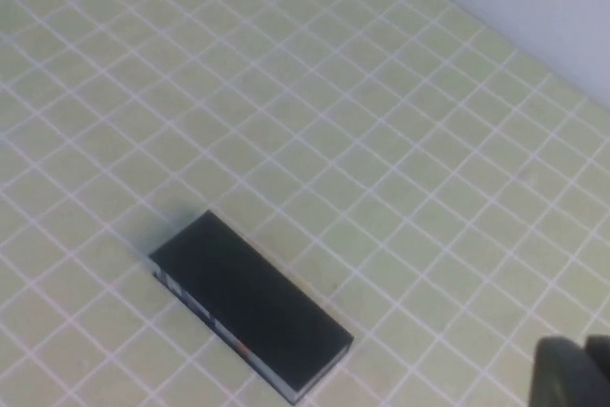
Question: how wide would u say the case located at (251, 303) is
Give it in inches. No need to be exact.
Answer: 3 in

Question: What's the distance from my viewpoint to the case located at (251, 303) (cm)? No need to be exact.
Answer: 53 cm

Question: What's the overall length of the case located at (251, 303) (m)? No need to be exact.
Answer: 0.17 m

